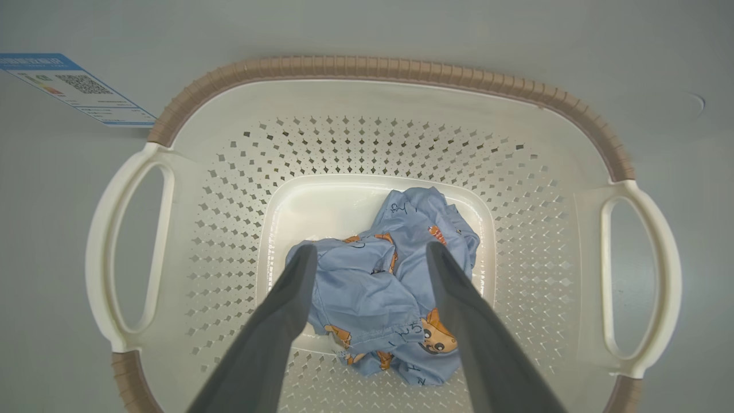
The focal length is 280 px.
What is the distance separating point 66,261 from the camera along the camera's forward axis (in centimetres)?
30.0

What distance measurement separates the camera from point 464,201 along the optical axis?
293 mm

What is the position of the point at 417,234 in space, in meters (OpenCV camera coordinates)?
(0.044, 0.028, 0.243)

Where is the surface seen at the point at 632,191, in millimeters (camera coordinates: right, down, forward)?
(151, -6, 155)

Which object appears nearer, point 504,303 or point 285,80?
point 285,80

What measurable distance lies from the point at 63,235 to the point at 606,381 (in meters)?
0.507

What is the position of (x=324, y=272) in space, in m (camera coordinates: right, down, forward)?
(-0.034, 0.059, 0.234)

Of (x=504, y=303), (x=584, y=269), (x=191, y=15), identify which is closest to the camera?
(x=191, y=15)

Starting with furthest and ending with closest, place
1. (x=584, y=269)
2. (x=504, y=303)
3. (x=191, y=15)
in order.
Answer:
(x=504, y=303), (x=584, y=269), (x=191, y=15)

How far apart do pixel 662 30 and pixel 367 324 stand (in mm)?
256

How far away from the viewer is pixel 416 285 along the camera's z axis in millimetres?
231

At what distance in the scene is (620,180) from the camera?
16.0 cm

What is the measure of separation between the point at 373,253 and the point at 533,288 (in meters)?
0.134

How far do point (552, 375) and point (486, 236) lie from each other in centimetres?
12.7

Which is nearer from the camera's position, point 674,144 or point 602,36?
point 602,36

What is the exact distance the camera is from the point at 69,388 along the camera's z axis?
0.281m

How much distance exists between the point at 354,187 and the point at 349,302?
4.81 inches

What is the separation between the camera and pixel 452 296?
0.077 m

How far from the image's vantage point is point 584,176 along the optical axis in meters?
0.181

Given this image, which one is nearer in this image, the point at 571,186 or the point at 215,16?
the point at 215,16

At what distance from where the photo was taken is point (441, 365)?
230mm

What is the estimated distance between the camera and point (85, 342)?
11.17 inches

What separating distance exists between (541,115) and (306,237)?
0.228 meters
